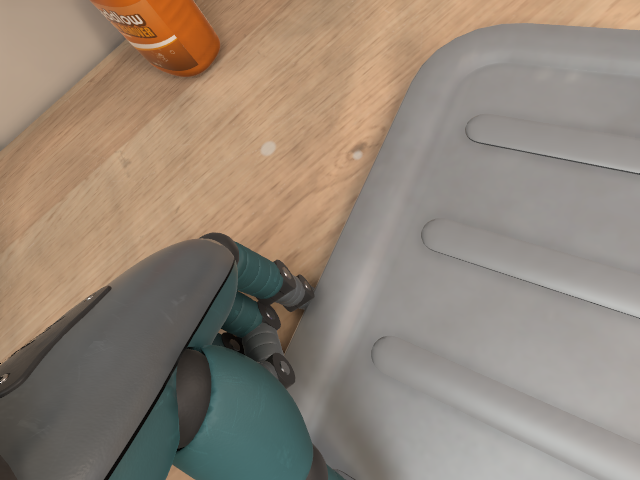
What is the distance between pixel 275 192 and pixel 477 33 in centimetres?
15.5

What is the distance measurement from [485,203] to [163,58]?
10.81 inches

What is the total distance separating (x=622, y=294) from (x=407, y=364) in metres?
0.094

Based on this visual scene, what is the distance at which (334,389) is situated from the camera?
19.5 cm

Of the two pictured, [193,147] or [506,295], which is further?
[193,147]

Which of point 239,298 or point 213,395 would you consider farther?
point 239,298

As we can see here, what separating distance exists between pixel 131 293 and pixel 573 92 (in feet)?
0.739

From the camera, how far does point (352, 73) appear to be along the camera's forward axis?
286 mm

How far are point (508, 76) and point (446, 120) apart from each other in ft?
0.134

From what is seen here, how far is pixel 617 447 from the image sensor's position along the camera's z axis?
15.0 centimetres

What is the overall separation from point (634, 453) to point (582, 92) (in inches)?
6.50

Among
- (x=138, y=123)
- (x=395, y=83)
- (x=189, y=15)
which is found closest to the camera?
(x=395, y=83)

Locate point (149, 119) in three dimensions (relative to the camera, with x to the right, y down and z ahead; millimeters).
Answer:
(-146, -103, 344)

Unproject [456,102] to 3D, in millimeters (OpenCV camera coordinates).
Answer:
(77, -78, 228)

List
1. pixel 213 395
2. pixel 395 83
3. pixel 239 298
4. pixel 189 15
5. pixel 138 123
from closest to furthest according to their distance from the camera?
pixel 213 395, pixel 239 298, pixel 395 83, pixel 189 15, pixel 138 123

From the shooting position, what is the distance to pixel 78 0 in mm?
361

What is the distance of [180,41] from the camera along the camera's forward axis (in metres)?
0.309

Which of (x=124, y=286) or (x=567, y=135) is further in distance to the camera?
(x=567, y=135)

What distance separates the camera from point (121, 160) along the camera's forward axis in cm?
33.7

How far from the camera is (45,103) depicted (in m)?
0.403

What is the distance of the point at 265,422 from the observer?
0.315 ft

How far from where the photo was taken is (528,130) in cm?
20.5

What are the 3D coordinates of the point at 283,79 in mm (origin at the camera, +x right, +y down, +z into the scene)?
(-28, -123, 307)
